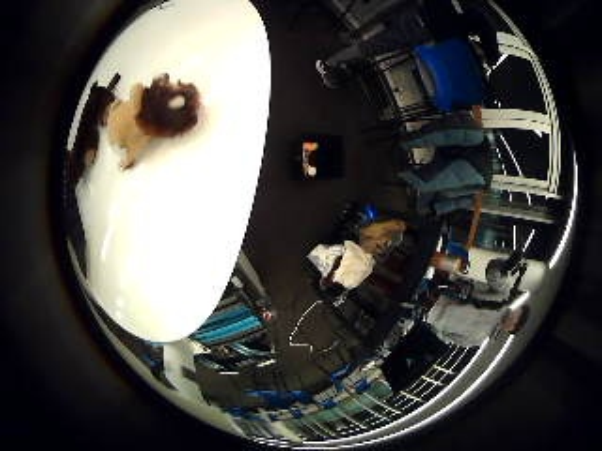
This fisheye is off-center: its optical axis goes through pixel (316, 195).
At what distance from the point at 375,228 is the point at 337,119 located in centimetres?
96.1

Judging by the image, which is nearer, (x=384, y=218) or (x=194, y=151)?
(x=194, y=151)

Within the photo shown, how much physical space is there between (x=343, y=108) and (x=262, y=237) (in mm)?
1303

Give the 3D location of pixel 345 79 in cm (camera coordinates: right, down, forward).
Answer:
(25.9, -110.2, 116.4)

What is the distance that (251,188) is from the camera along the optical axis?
20.3 cm

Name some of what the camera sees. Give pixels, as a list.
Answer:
- lion [149,111]
- blue chair [452,70]
- dark toy [87,136]

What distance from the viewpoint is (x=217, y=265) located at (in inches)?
7.12

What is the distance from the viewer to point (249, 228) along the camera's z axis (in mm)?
868

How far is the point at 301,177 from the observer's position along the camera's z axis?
103.1cm

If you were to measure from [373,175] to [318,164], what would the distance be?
0.697m

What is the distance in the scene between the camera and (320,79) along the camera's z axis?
107.2cm

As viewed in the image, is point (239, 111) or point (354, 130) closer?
point (239, 111)

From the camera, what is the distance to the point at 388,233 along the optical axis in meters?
0.908

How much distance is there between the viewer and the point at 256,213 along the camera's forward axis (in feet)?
2.921

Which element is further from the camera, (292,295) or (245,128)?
(292,295)

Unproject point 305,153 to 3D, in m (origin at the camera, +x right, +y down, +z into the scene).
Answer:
(-0.097, -0.275, 1.011)

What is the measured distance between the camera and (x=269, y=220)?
37.04 inches

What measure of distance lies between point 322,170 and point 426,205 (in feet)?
2.986
